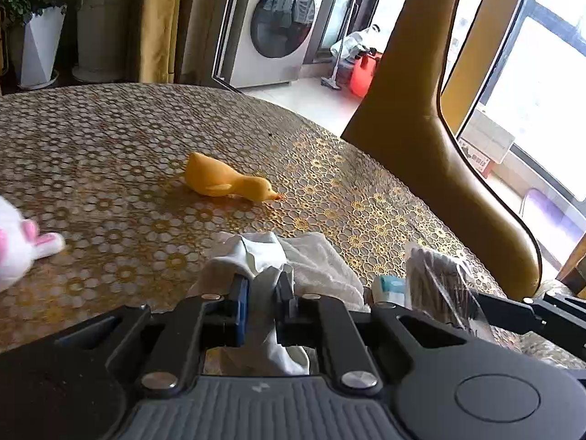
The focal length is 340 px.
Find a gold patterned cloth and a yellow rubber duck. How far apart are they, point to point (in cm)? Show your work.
Gold patterned cloth: pixel (104, 150), depth ~ 39.3 cm
Yellow rubber duck: pixel (224, 178), depth ~ 36.4 cm
Offset in the image plane ~ 16.2 cm
Depth offset = 39.3 - 36.4 = 2.9 cm
Total distance = sqrt(offset in the image plane**2 + depth offset**2) = sqrt(16.2**2 + 2.9**2) = 16.5 cm
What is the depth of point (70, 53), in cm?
149.6
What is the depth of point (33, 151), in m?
0.360
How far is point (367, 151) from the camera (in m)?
0.794
